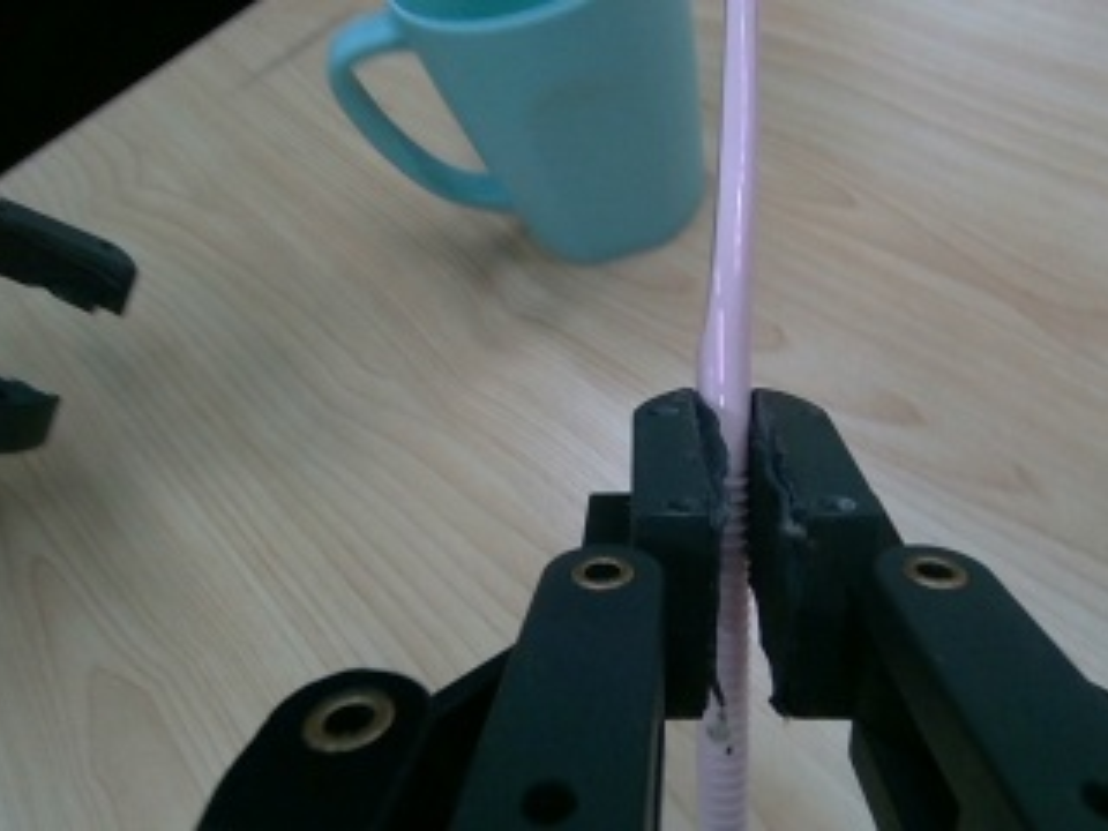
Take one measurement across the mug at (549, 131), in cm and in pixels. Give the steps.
Actual size ≈ 11.2 cm
Opposite edges: (361, 131), (701, 131)
Size in pixels = 701 − 361 = 340 px
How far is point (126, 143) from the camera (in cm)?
40.0
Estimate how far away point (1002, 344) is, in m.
0.227
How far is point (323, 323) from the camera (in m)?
0.296
